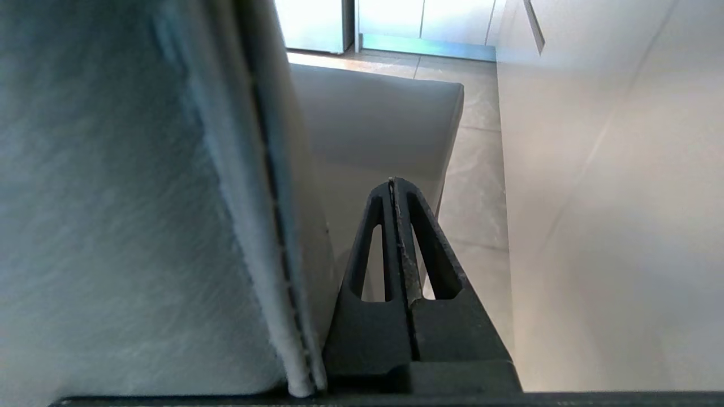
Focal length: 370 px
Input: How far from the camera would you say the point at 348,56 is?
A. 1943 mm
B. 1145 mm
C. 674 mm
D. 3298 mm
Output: A.
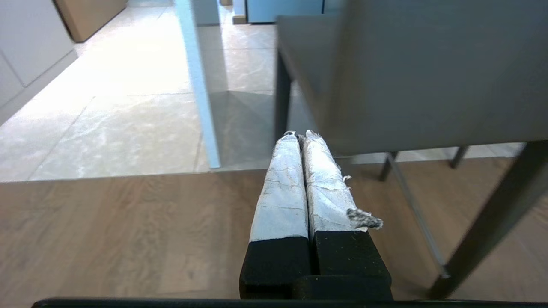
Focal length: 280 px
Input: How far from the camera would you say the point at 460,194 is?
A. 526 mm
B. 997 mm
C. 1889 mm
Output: B.
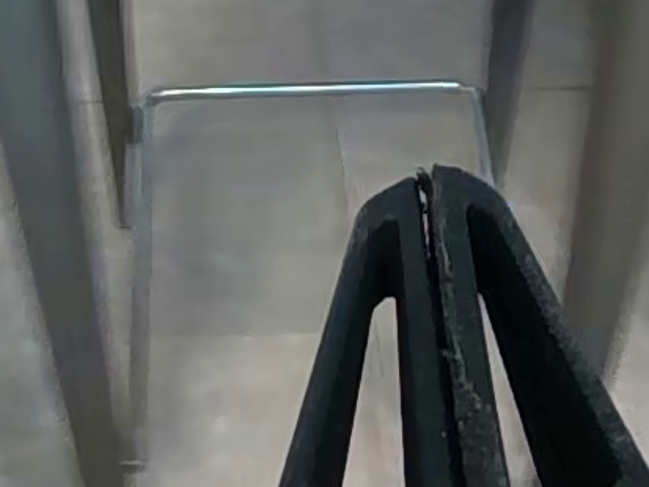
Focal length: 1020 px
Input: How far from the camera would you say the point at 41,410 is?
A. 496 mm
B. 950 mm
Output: B.
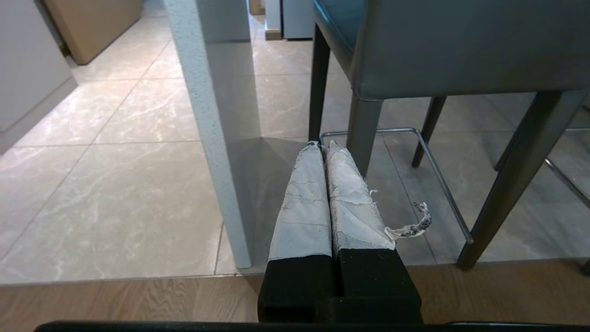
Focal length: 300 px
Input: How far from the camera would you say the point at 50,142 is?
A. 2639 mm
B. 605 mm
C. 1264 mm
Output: C.
